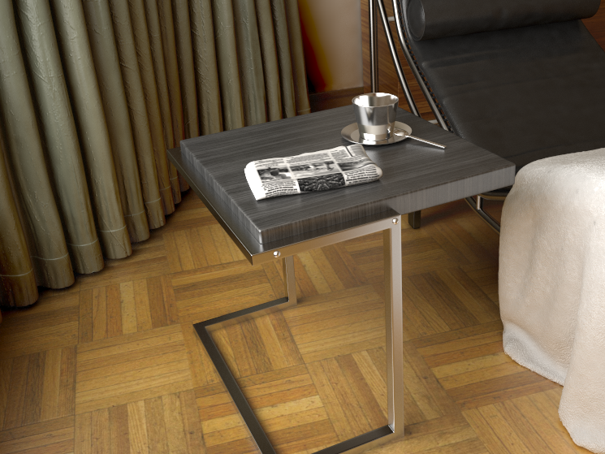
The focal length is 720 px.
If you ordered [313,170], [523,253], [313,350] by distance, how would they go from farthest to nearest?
[313,350] → [523,253] → [313,170]

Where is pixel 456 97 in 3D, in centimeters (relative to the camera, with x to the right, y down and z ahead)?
(42, -35, 195)

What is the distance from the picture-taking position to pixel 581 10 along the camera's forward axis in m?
2.07

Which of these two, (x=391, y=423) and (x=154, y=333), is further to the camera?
(x=154, y=333)

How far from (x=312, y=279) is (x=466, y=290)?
41 cm

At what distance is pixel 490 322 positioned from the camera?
5.88 ft

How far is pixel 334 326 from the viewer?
1.81 metres

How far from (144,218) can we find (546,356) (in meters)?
1.22

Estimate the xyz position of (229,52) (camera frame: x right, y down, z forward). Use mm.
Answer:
(-265, -633, 2554)

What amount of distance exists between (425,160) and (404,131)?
122 mm

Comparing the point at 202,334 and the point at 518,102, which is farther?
the point at 518,102

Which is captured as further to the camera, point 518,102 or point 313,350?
point 518,102

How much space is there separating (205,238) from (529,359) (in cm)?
105

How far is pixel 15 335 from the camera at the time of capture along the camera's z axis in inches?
73.4

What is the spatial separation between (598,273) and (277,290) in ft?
2.94

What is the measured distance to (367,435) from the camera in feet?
4.78

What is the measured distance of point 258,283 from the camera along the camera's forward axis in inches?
79.3

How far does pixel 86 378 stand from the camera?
66.7 inches

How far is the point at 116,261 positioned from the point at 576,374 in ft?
4.38

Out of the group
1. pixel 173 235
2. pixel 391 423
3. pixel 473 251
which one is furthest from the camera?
pixel 173 235

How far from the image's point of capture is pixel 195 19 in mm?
2438

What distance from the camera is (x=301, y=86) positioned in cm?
293

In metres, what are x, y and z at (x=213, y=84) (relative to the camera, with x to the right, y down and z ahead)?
(-0.32, -0.52, 2.55)
